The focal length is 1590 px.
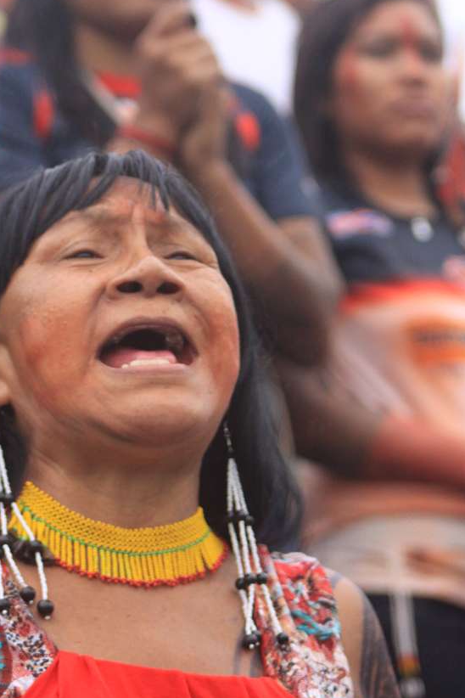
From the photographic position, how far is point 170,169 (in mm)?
2702

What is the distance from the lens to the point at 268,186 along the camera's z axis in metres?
3.80

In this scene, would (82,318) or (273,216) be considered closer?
(82,318)

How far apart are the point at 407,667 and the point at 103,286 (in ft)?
4.19

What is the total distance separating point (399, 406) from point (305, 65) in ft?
3.84

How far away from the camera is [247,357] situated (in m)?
2.77

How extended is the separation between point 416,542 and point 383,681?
0.95 m

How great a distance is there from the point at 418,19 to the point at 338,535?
1639mm

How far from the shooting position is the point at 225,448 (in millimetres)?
2682

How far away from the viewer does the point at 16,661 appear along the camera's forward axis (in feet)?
7.00

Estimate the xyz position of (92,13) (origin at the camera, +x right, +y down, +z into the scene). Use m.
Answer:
(-0.35, -0.83, 3.93)

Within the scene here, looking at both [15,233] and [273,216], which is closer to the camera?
[15,233]

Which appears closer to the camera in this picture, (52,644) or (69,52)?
(52,644)

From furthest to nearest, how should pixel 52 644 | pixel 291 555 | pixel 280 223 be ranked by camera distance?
1. pixel 280 223
2. pixel 291 555
3. pixel 52 644

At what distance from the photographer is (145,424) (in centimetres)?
231

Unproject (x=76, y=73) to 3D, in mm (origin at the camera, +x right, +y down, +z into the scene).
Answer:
(-368, -652, 3747)

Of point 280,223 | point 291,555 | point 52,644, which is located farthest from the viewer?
point 280,223

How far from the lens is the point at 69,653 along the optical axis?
7.11 ft

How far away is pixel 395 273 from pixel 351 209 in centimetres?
32

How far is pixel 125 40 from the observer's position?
13.0ft

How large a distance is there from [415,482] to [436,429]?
141 mm

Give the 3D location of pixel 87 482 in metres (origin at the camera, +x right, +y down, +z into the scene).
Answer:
(-0.22, 0.20, 2.41)

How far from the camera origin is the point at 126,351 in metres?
2.42
